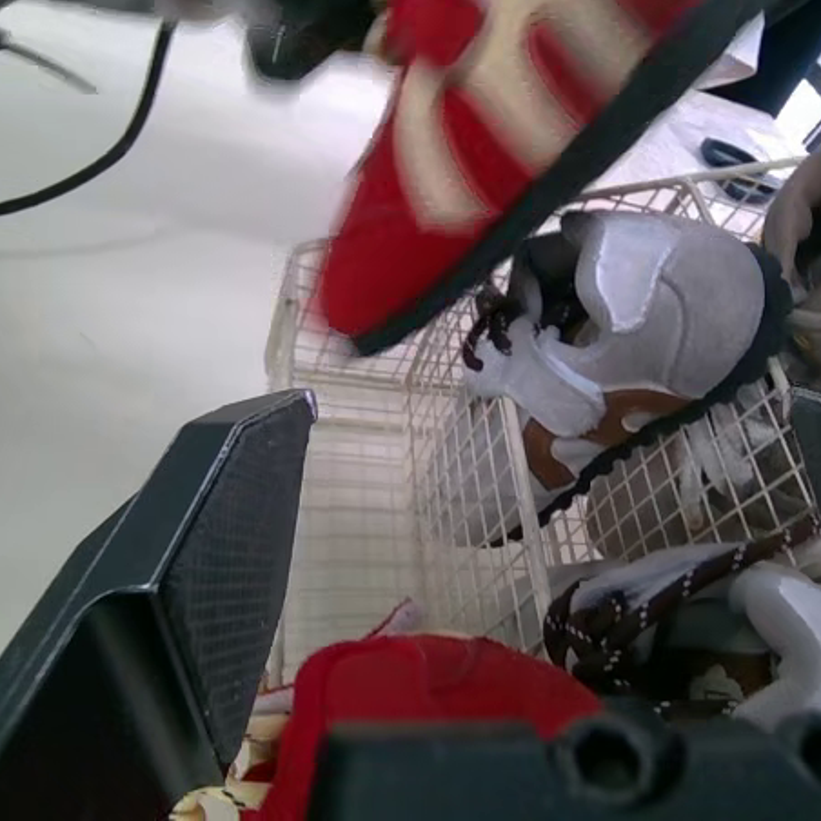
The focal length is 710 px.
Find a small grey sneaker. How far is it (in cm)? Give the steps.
Location: (634, 320)
Edges: (511, 397), (743, 244)
Size in the image = sqrt((743 - 511)**2 + (397 - 244)**2) = 278 px
Actual size ~ 8.0 cm
Depth = focal length * actual size / size in the image = 710 * 8.0 / 278 = 20.4 cm
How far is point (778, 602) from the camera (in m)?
0.125
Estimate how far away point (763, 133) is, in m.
0.775
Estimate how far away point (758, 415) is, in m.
0.236
